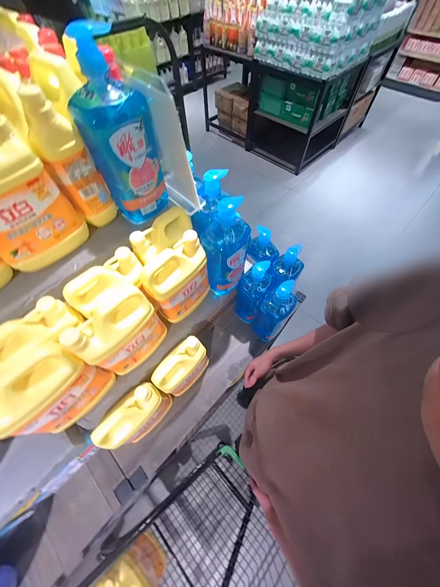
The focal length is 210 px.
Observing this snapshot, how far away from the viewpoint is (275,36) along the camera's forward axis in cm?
175.2

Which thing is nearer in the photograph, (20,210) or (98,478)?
(20,210)

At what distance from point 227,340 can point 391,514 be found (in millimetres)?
577

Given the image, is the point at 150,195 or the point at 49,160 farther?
the point at 150,195

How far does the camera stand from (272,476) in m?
0.382

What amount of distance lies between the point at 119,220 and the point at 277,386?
0.513 meters

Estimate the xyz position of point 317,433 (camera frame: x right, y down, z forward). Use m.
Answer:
(0.138, 0.198, 0.301)

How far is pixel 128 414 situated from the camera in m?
0.460

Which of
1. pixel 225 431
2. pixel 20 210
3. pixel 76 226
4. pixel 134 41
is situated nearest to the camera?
pixel 20 210

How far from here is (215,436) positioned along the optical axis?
4.179 ft

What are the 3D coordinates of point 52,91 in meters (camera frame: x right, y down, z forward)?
(-0.280, -0.337, 0.355)

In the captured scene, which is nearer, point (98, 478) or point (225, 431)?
point (98, 478)

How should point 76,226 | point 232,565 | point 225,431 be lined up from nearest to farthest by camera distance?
point 76,226, point 232,565, point 225,431

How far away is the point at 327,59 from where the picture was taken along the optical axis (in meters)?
1.620

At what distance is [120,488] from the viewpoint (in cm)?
56.2

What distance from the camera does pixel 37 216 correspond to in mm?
341

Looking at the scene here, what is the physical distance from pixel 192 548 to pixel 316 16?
3255 millimetres

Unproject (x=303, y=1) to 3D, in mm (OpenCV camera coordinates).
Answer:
(638, -2216, 1615)

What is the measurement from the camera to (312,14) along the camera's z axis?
1.609m

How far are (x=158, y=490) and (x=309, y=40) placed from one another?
322.1cm

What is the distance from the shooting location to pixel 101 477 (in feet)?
1.842

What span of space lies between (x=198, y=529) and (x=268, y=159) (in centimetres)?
299.9

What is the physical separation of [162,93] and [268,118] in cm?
190.0
